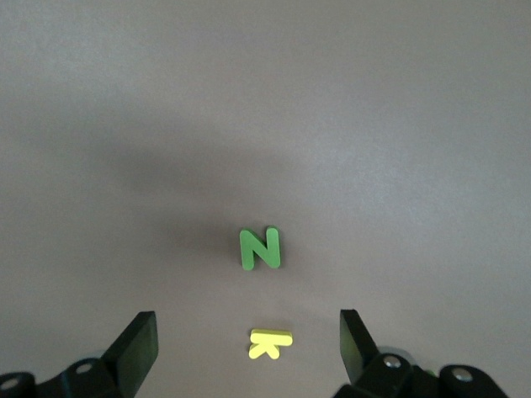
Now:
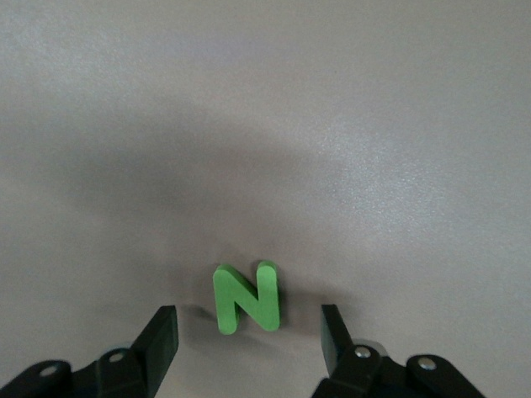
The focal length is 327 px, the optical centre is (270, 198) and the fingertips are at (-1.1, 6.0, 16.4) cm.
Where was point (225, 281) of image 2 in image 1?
[247, 237]
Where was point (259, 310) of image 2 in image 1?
[267, 255]
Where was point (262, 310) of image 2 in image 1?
[269, 255]
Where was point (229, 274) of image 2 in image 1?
[249, 233]
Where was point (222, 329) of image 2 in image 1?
[244, 267]
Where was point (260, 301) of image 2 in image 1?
[268, 250]
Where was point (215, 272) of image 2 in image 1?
[239, 231]
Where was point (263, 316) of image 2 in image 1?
[270, 259]
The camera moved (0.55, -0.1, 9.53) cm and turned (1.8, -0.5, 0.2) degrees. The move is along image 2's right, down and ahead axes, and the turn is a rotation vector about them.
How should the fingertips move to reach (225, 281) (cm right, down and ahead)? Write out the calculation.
Match in image 1: (247, 237)
Lens distortion: small
Without the rotation = (247, 237) rotated by (-1.8, 0.5, -0.2) degrees = (250, 248)
Parallax in y = 248 − 281 = -33 px
Pixels from centre = 248 − 198 = 50 px
Depth = (focal length × move down − pixels from centre × move ahead) ÷ parallax = (327 × (-0.1) − 50 × 9.53) ÷ (-33) = (-32.7 − 476.5) ÷ (-33) = -509.2 ÷ (-33) = 15.4 cm
Right of the camera = (x − centre x) × depth ÷ focal length = (225 − 270) × 15.4 ÷ 327 = -2.1 cm
Down from the camera = (y − centre y) × depth ÷ focal length = (281 − 198) × 15.4 ÷ 327 = 3.9 cm
From the fingertips = (right, down, depth) − fingertips = (-2.1, 3.9, 15.4) − (-1.1, 6.0, 16.4) = (-1.0, -2.1, -1.0) cm
Between the fingers? no
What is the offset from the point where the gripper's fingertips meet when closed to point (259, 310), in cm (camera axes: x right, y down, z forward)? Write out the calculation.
Match in image 1: (267, 255)
Lens distortion: small
Without the rotation = (267, 255) rotated by (-1.8, 0.5, -0.2) degrees = (270, 266)
Parallax in y = 266 − 310 = -44 px
Pixels from centre = 266 − 198 = 68 px
Depth = (focal length × move down − pixels from centre × move ahead) ÷ parallax = (327 × (-0.1) − 68 × 9.53) ÷ (-44) = (-32.7 − 648.04) ÷ (-44) = -680.74 ÷ (-44) = 15.5 cm
Right of the camera = (x − centre x) × depth ÷ focal length = (259 − 270) × 15.5 ÷ 327 = -0.5 cm
Down from the camera = (y − centre y) × depth ÷ focal length = (310 − 198) × 15.5 ÷ 327 = 5.3 cm
From the fingertips = (right, down, depth) − fingertips = (-0.5, 5.3, 15.5) − (-1.1, 6.0, 16.4) = (0.6, -0.7, -0.9) cm
Between the fingers? yes
